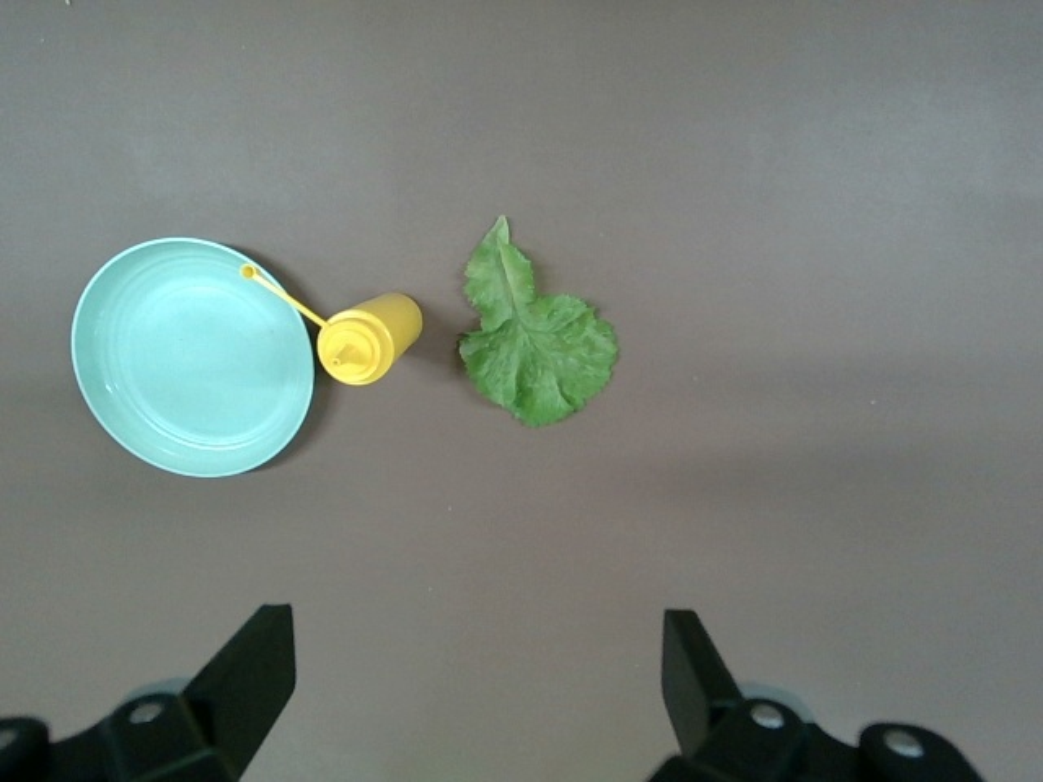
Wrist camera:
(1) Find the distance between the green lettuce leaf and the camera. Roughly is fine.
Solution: About 52 cm.
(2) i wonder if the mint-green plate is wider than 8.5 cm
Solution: Yes.
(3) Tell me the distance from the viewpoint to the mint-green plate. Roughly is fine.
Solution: About 53 cm.
